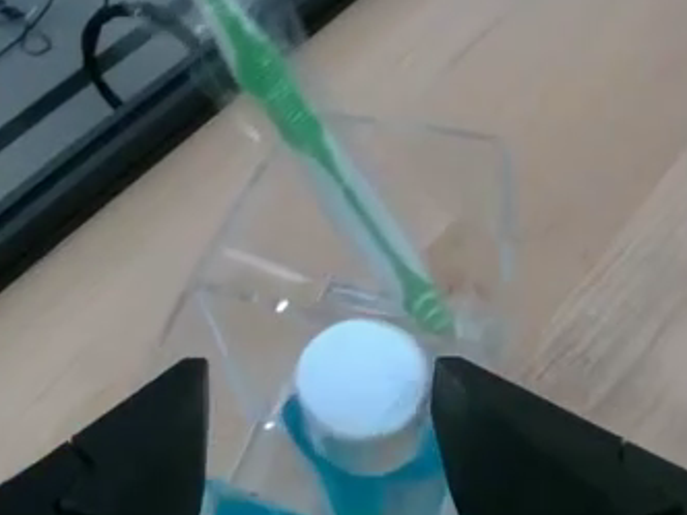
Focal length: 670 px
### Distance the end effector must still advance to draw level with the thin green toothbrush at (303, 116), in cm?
About 6.0 cm.

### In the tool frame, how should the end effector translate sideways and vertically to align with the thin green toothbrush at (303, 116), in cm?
Right by 0.1 cm, up by 3.4 cm.

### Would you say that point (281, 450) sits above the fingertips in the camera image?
No.

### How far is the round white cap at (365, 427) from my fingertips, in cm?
About 1.1 cm.

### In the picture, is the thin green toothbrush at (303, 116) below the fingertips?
No.

